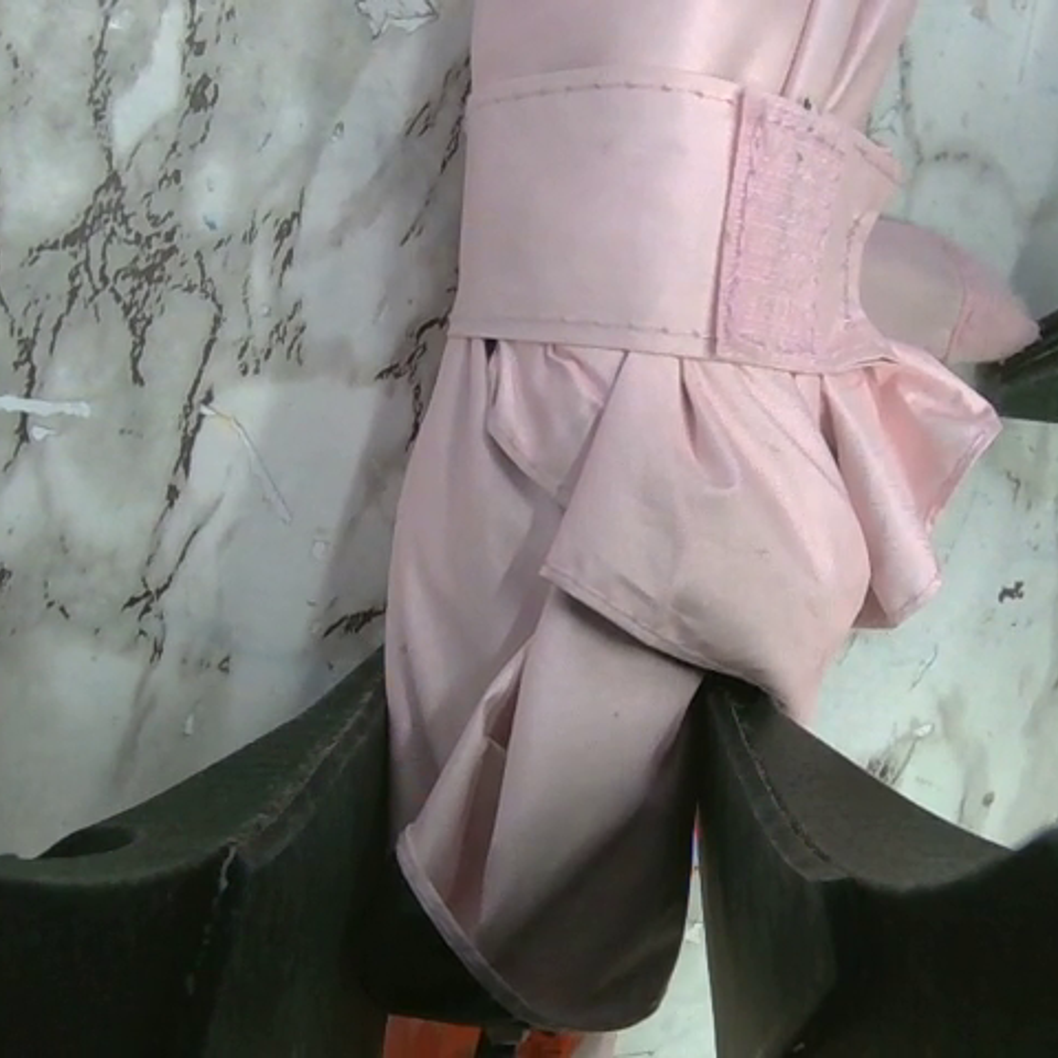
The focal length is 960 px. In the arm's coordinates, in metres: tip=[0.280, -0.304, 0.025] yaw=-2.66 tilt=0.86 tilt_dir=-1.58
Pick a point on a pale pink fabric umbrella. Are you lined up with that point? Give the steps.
Pale pink fabric umbrella: pixel (695, 452)
Going straight down, the gripper lands at: (510, 640)
Gap right in the image ≈ -0.010 m (measured in the arm's xy plane; from this camera angle, the point appears right of the landing spot)
Gap up in the image ≈ 0.036 m
Image right, in the arm's axes = (cos(yaw), sin(yaw)) = (cos(-2.66), sin(-2.66)) = (-0.886, -0.463)
Image up, in the arm's axes = (-sin(yaw), cos(yaw)) = (0.463, -0.886)
Move = gap right × image right + gap up × image up = -0.010 × (-0.886, -0.463) + 0.036 × (0.463, -0.886) = (0.026, -0.027) m
New position = tip + move = (0.280, -0.304) + (0.026, -0.027) = (0.306, -0.331) m
Distance to move = √(0.026² + (-0.027)²) = 0.037 m
Lined up (within 0.02 m)? 0.037 ≥ 0.02, so no
